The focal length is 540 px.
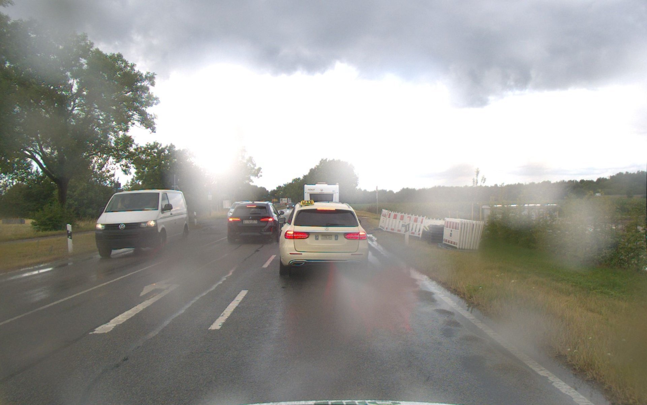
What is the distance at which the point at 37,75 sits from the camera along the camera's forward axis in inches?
1222

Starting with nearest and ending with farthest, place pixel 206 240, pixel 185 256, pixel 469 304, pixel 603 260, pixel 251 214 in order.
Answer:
pixel 469 304
pixel 603 260
pixel 185 256
pixel 251 214
pixel 206 240

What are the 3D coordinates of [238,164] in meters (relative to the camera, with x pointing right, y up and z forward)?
(-13.02, 4.75, 78.45)

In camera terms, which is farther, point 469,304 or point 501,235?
point 501,235

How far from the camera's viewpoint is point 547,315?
6713 mm

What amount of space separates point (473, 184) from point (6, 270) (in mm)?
26986

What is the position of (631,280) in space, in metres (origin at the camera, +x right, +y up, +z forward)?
(6.48, -1.66, 11.65)

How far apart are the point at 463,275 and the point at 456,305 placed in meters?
2.14

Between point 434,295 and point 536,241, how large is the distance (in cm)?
1119

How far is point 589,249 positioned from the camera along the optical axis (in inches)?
585

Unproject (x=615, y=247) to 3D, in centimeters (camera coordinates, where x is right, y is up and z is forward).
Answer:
(713, -115, 1354)

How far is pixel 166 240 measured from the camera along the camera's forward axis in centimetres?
1681

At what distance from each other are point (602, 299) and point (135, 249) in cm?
1254

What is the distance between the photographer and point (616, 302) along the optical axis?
9.52 meters

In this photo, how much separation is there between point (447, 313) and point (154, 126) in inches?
1324

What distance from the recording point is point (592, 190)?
1523cm

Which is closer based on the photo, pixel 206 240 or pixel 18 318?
pixel 18 318

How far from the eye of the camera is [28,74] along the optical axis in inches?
1205

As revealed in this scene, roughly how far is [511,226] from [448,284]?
1106 cm

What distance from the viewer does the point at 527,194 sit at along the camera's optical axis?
1998cm

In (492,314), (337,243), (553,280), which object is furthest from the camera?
(553,280)

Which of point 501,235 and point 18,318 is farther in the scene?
point 501,235

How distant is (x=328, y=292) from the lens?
982 centimetres
